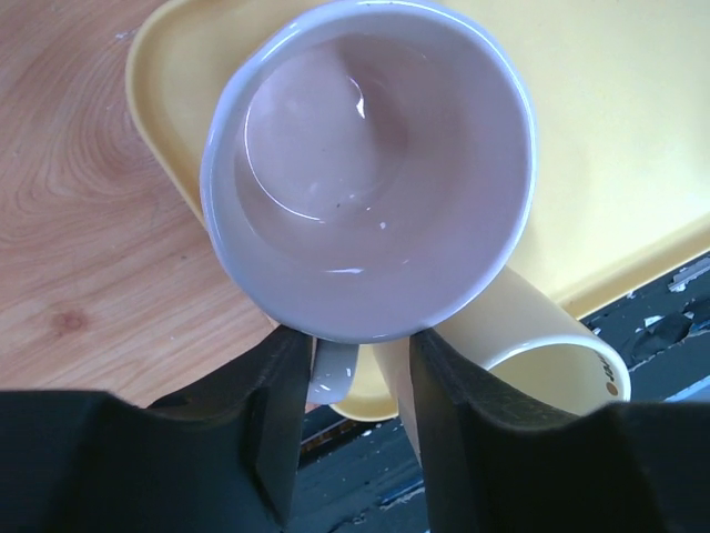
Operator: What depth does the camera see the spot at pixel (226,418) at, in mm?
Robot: About 59 mm
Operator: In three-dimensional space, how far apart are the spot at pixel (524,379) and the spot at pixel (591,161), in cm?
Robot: About 11.8 cm
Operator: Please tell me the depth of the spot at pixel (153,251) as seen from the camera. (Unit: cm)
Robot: About 19.2 cm
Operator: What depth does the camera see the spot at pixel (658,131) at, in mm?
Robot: About 221 mm
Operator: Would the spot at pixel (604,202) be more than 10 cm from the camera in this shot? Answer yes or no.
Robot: Yes
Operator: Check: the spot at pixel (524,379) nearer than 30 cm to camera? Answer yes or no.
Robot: Yes
